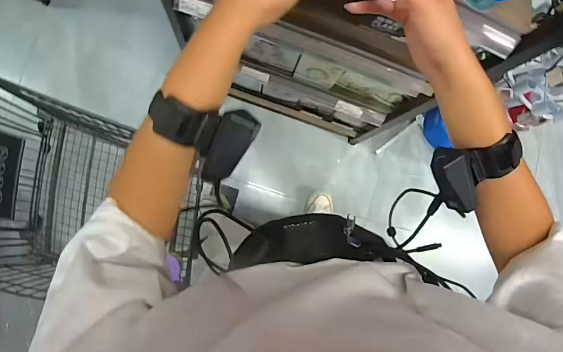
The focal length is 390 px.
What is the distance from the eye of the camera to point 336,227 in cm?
50.3

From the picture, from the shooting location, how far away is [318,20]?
77.7cm

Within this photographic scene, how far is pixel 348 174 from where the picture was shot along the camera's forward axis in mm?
1528

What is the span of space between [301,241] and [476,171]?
0.709 feet

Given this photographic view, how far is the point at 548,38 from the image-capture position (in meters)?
0.45

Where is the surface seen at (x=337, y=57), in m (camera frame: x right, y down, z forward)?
(0.124, -0.264, 0.844)

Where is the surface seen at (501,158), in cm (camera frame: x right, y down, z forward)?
(20.6, -1.1, 32.9)

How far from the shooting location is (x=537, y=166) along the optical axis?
65.18 inches

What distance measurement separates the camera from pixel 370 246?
493 mm

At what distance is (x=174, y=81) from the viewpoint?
1.073 feet

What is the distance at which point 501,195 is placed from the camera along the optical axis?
0.35 metres

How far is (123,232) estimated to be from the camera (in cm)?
31.9

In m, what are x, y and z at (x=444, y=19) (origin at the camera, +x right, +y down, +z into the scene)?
(0.135, -0.130, 0.290)
